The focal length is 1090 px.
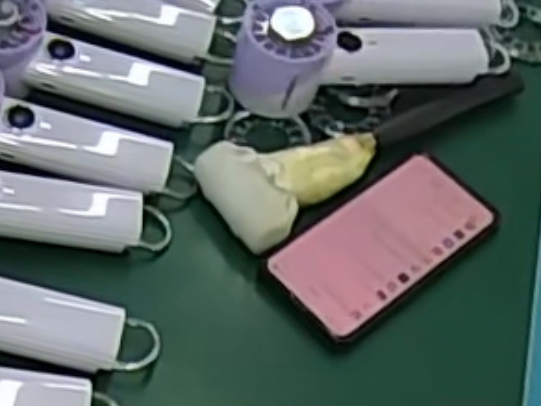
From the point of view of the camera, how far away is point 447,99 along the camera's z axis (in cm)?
79.1

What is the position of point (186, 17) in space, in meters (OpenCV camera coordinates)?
(-0.060, -0.132, 0.773)

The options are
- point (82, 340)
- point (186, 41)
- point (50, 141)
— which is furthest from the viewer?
point (186, 41)

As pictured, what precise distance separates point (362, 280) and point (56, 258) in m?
0.19

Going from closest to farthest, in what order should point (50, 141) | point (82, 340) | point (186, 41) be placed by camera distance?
point (82, 340) < point (50, 141) < point (186, 41)

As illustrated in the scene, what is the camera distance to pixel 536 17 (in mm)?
873

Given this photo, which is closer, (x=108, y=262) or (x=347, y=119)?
(x=108, y=262)

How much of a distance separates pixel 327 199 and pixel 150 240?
4.61 inches

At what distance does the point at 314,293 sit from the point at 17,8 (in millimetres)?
265

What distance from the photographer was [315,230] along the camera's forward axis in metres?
0.68

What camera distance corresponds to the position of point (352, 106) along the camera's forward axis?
30.71 inches

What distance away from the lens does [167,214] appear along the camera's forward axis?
27.39 inches

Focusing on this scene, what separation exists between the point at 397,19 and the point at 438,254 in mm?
189

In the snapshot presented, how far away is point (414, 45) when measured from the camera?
774mm

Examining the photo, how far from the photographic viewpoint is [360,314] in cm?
66.9

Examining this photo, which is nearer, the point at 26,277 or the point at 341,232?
the point at 26,277

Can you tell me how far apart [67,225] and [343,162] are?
0.18 metres

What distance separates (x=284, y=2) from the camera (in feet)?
2.41

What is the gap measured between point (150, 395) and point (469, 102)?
0.33 m

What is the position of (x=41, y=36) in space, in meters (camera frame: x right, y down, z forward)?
(-0.151, -0.110, 0.708)

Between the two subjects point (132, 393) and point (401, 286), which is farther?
point (401, 286)

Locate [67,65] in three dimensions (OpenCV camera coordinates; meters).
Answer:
(-0.133, -0.090, 0.710)

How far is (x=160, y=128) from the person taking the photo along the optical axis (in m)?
0.73
